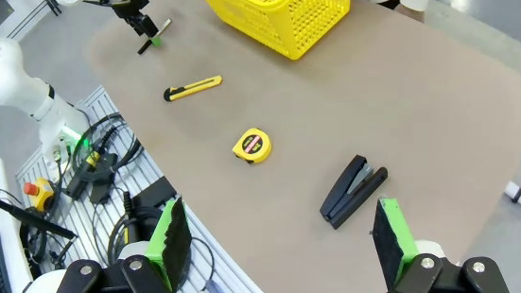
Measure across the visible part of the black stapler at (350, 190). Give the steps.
Actual size ≈ 5.1 cm
Edges: (338, 179), (363, 201)
Apparent size = √((363 - 338)² + (201 - 179)²) = 33 px
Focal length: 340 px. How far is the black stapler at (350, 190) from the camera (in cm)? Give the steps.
Depth = focal length · actual size / apparent size = 340 · 5.1 / 33 = 52.5 cm
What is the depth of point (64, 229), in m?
0.66
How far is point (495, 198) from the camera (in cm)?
44.6
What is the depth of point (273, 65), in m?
0.73
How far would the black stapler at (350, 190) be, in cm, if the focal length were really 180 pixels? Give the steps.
Depth = focal length · actual size / apparent size = 180 · 5.1 / 33 = 27.8 cm
